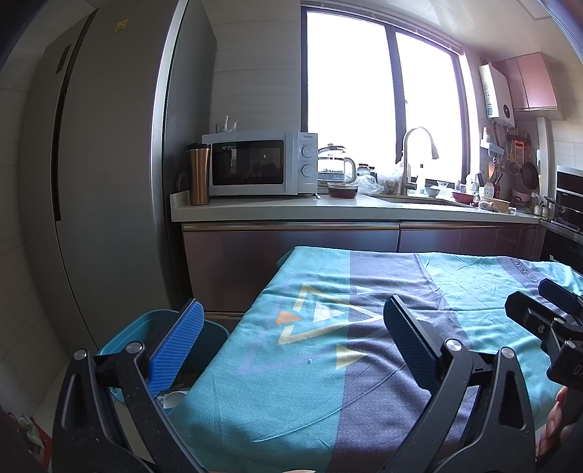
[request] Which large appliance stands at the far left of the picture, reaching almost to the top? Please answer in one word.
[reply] Refrigerator
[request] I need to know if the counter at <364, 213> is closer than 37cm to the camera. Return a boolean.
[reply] false
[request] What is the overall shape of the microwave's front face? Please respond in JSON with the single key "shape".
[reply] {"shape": "rectangular"}
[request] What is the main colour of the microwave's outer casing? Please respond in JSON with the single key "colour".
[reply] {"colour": "white"}
